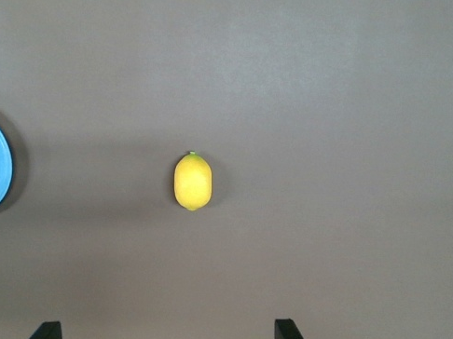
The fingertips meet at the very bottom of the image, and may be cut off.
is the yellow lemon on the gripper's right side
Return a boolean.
true
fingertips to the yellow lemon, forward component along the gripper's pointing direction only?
15 in
